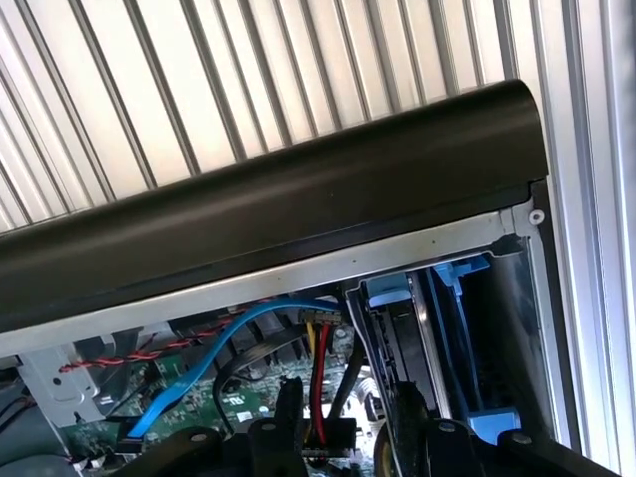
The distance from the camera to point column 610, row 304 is 0.315 m.
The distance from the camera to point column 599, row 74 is 0.267 m.
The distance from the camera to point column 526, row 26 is 0.263 m.
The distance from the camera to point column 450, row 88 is 0.279 m.
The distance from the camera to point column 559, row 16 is 0.259 m.
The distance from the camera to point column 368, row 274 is 0.156 m.
